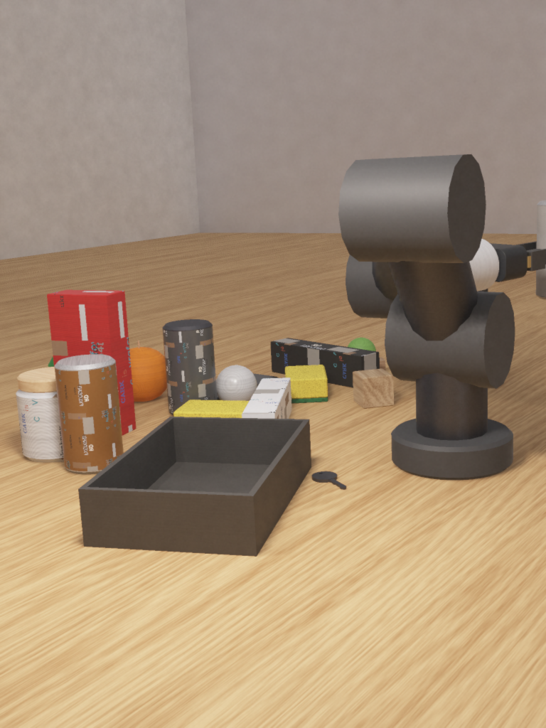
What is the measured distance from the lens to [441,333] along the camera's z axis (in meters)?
0.910

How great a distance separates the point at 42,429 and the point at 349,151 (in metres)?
3.261

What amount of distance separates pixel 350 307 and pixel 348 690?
1530 millimetres

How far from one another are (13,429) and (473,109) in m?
2.978

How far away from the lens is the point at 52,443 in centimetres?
104.5

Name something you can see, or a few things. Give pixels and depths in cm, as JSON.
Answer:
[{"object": "box", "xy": [324, 355], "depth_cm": 136.2}, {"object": "sponge", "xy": [308, 383], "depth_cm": 125.4}]

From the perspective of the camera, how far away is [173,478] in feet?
3.189

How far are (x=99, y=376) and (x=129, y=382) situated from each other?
0.168 m

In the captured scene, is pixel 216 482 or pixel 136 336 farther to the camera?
pixel 136 336

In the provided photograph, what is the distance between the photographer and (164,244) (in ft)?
13.337

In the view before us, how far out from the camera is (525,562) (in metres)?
0.738

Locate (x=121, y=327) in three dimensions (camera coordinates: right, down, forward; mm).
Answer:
(-187, -45, 1133)

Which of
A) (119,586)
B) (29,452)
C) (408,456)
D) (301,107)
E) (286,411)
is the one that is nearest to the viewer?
(119,586)

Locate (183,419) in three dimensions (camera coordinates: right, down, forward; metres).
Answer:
(-0.099, 0.061, 1.012)

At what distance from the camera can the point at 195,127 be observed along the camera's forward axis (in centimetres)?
455.8

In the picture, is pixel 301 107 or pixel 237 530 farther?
pixel 301 107

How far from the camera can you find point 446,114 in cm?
378.6

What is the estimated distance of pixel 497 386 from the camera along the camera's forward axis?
3.074 ft
